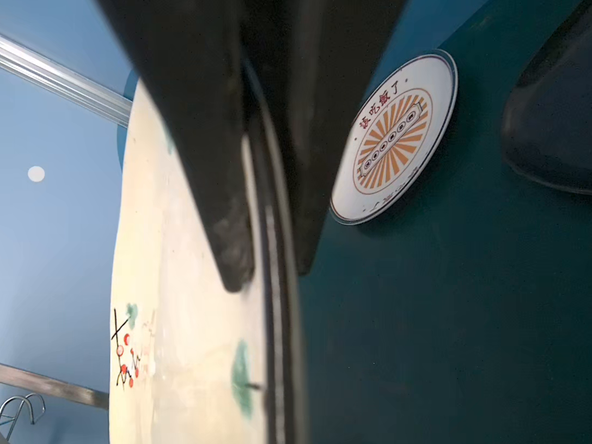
is the spot at pixel [559, 12] further away than 20 cm from cam
(yes/no) -> yes
Is it the case that the spot at pixel [218, 229] is closer to the camera than the spot at pixel [526, 398]? (yes/no) -> yes
The spot at pixel [297, 208] — depth? Report lengths in cm. Round it. Tell me briefly. -> Roughly 7 cm.
How far does the camera sit from the spot at pixel [578, 20]? Report lengths in cm. Round it. Tell me briefly. -> I'd estimate 30 cm.
What's the depth to the spot at pixel [525, 279]? Report lengths in cm. Round it. Tell me briefly. -> About 26 cm from the camera.
